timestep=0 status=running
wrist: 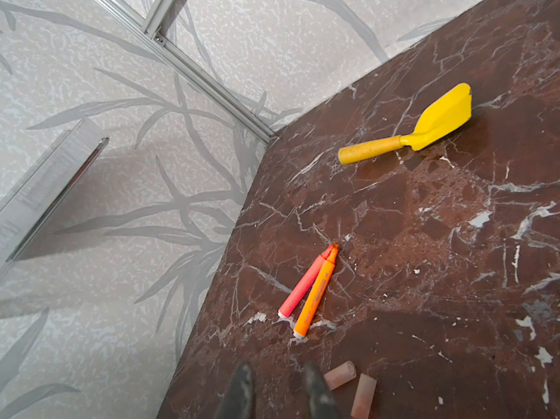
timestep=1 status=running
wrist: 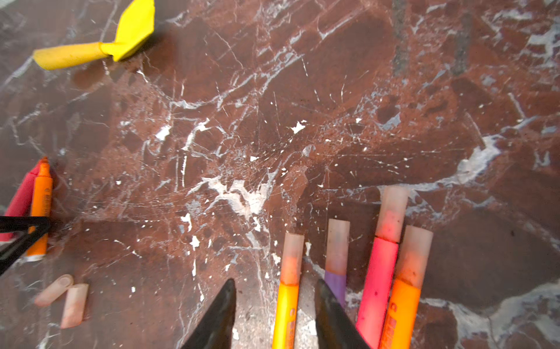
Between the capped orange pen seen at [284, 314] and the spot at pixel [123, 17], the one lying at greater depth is the spot at pixel [123, 17].
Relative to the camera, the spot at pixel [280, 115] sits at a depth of 19.1 cm.
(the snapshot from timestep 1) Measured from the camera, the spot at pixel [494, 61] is 14.9 cm away.
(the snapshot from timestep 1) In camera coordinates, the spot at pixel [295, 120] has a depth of 18.5 cm.
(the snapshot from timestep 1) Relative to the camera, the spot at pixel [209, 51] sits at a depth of 23.2 cm.
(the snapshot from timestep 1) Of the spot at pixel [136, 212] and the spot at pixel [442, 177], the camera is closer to the spot at pixel [442, 177].
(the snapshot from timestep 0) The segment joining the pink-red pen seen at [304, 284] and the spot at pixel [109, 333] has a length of 42.9 cm.
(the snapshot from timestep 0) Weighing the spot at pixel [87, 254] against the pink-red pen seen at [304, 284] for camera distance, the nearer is the pink-red pen seen at [304, 284].
